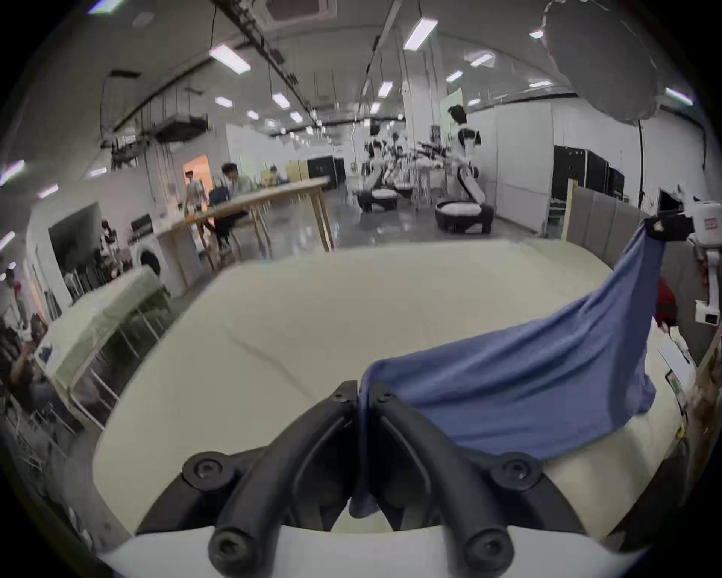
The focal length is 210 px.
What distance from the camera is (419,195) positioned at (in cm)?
424.0

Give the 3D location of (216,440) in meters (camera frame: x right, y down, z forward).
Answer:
(-0.277, 0.289, 0.279)

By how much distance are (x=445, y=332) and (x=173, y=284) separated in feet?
8.39

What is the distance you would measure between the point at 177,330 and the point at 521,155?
3.65 meters

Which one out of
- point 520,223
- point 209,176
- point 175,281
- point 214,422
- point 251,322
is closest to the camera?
point 214,422

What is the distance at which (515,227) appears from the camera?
2436mm

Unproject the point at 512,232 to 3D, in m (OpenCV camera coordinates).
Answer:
(1.955, -0.739, 2.255)

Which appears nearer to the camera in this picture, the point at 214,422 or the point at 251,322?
the point at 214,422

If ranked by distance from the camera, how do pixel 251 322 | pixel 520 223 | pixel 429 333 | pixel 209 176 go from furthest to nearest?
1. pixel 209 176
2. pixel 520 223
3. pixel 251 322
4. pixel 429 333

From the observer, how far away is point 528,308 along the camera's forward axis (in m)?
0.50

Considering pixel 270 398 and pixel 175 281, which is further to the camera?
pixel 175 281

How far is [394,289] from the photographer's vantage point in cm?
65.7

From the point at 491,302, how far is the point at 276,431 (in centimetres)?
61.6

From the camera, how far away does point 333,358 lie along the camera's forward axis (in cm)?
45.1

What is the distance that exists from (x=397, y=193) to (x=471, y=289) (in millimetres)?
3264

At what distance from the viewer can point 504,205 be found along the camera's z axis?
2.57m

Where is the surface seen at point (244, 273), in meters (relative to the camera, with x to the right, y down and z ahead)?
(-0.550, -0.076, 0.911)

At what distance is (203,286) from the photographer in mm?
1931

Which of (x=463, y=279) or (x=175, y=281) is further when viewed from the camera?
(x=175, y=281)

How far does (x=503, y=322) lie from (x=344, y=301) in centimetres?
44.9

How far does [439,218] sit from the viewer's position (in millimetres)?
2387

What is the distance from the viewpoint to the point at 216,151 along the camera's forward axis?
4.56 metres

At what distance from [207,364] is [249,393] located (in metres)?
0.19
